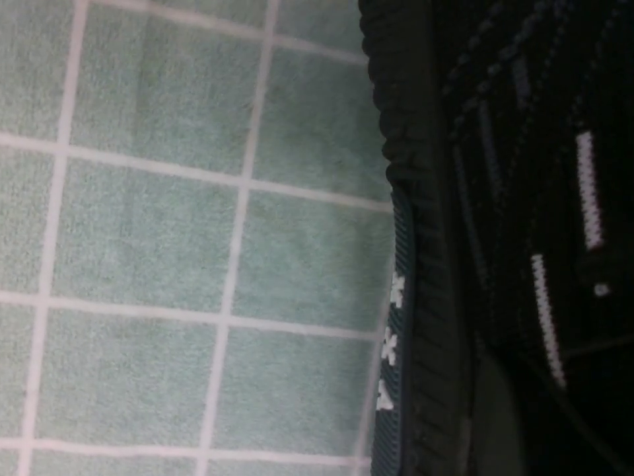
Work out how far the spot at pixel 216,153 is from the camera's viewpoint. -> 16.9 centimeters
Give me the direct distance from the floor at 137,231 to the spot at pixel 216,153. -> 3.1 centimeters
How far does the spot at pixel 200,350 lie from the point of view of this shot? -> 17.3 centimeters
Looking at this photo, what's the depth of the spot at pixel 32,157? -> 15.6 centimeters
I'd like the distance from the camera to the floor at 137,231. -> 16.5 centimeters
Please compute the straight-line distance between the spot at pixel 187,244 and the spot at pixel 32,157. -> 4.6 centimeters
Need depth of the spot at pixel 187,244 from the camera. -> 16.9 centimeters
